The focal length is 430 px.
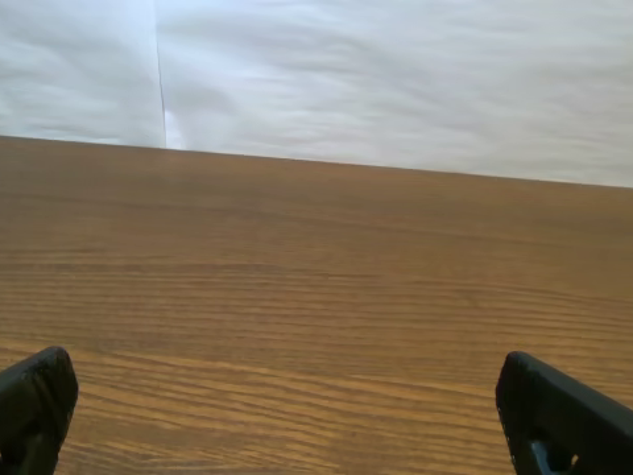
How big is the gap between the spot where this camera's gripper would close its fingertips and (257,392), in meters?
0.208

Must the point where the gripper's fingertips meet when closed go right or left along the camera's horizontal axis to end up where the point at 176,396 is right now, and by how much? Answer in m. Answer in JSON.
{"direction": "left", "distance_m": 0.086}

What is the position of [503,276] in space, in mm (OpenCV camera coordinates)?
(182, 38, 437)

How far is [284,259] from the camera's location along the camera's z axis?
0.425 metres

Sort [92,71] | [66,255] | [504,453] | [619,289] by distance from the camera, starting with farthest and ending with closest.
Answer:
1. [92,71]
2. [619,289]
3. [66,255]
4. [504,453]

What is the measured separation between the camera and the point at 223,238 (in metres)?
0.447

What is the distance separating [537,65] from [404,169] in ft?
0.674

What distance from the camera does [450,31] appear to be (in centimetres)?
54.7

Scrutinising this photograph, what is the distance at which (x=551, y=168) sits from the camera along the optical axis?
641mm

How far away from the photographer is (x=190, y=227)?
45.8 cm

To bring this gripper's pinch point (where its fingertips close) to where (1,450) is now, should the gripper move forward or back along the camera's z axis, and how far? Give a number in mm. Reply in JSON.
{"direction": "back", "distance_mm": 26}

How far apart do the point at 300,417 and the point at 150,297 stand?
168 mm

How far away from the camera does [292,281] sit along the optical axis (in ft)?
1.305

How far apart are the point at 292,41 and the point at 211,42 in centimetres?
10.5

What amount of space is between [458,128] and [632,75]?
0.691 ft

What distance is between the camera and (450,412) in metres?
0.295

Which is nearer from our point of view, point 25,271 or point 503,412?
point 503,412

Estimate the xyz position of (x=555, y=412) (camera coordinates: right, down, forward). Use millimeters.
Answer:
(44, 32, 82)

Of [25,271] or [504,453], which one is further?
[25,271]

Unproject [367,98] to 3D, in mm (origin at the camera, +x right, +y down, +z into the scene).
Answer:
(68, -189, 594)

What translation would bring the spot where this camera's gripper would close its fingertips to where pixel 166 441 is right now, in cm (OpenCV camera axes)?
(-8.3, 9.1, 15.3)

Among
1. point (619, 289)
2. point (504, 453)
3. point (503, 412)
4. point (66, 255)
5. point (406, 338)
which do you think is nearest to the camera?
point (503, 412)

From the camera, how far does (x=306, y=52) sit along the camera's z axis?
562 millimetres

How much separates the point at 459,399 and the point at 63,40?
0.631 m

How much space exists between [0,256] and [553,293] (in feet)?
1.719

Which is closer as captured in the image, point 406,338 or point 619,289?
point 406,338

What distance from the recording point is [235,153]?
2.095ft
